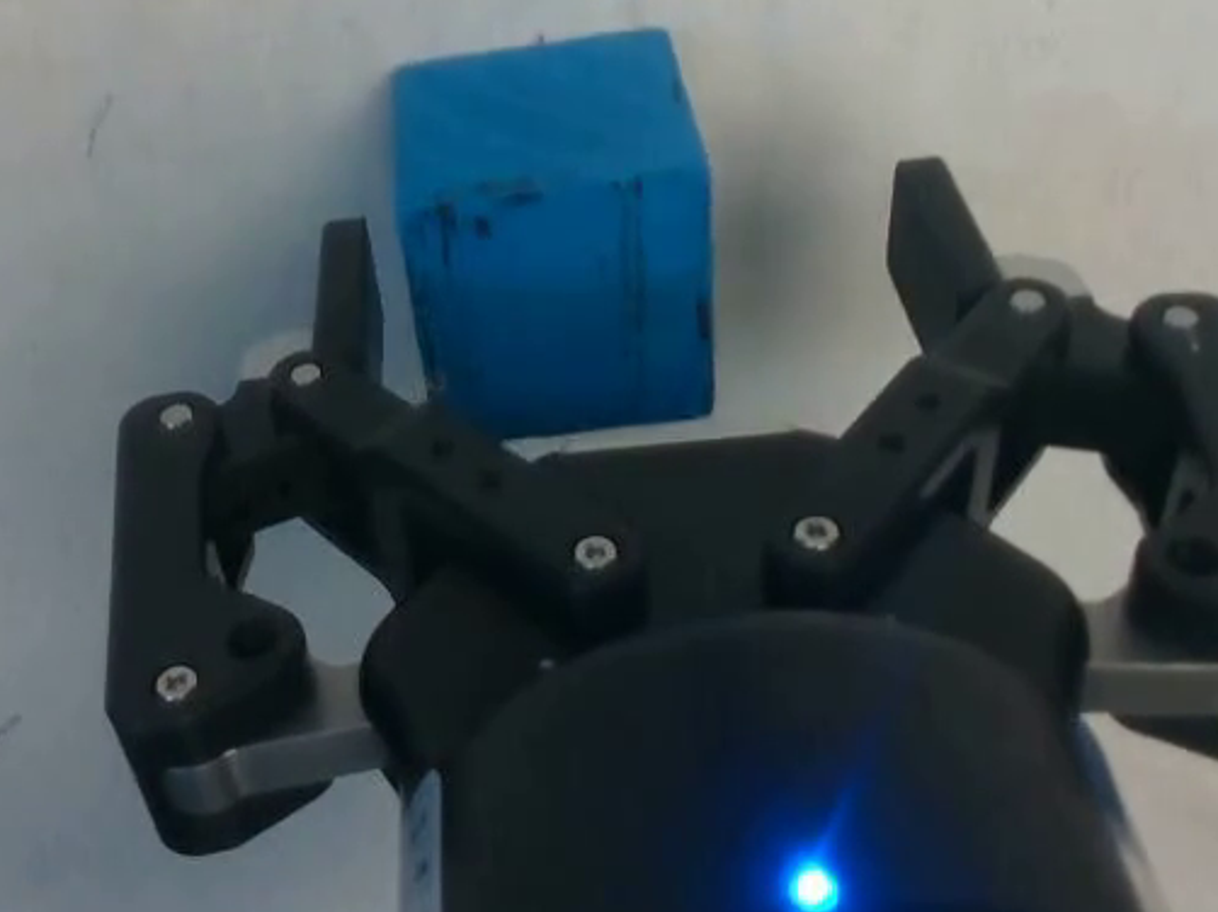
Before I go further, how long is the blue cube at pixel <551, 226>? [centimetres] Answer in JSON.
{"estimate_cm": 6.8}
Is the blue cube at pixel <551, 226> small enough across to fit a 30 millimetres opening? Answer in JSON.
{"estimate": false}
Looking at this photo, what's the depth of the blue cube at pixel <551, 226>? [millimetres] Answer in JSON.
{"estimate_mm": 228}
